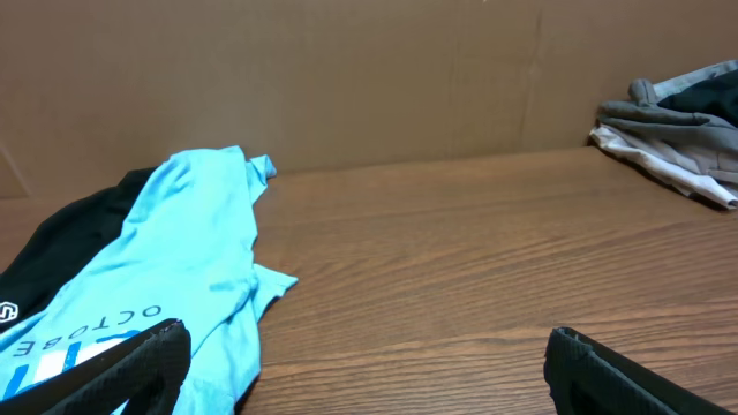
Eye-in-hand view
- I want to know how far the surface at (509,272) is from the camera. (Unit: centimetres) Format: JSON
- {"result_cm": 38.1}
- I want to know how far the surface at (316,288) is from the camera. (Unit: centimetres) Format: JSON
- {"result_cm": 36.9}
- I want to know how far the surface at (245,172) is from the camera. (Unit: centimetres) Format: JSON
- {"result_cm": 55.2}
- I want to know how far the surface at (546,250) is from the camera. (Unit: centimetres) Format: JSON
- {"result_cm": 41.0}
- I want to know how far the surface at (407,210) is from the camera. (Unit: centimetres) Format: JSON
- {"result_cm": 49.7}
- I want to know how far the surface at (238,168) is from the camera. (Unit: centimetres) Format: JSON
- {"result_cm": 54.7}
